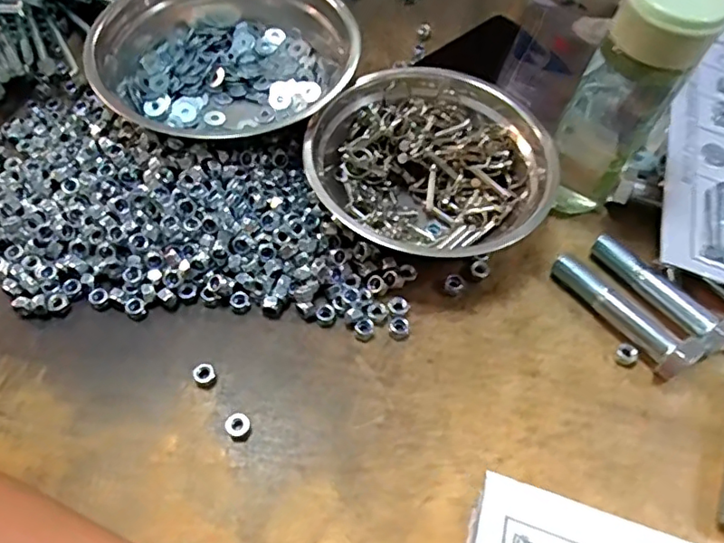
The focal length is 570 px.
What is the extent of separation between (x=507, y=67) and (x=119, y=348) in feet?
1.40

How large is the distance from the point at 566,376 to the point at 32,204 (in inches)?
18.46

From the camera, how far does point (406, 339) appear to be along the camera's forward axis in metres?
0.46

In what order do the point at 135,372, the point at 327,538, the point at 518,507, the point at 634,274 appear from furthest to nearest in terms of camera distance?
the point at 634,274 → the point at 135,372 → the point at 327,538 → the point at 518,507

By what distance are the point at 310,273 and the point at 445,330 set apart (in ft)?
0.39

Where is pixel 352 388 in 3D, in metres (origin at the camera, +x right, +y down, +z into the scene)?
(-0.008, 0.090, 0.437)

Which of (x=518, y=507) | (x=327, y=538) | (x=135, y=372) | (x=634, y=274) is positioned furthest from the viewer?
(x=634, y=274)

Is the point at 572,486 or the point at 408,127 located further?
the point at 408,127

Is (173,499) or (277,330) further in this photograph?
(277,330)

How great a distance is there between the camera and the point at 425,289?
19.22 inches

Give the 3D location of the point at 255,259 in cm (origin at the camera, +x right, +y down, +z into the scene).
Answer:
(-8.8, -1.0, 46.2)

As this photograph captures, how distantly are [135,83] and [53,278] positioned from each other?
228 mm

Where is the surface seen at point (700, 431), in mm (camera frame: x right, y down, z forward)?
(250, 119, 442)

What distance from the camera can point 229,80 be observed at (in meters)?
0.59

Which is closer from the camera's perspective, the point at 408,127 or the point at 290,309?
the point at 290,309

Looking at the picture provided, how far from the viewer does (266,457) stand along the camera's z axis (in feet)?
1.32

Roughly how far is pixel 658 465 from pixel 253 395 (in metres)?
0.30

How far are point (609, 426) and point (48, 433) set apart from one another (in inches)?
16.37

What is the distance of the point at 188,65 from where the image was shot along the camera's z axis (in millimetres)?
590

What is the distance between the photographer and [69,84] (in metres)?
0.57

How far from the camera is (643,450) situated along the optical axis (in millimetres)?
435

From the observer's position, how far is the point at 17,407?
40.4 centimetres

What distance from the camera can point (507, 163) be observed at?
525mm
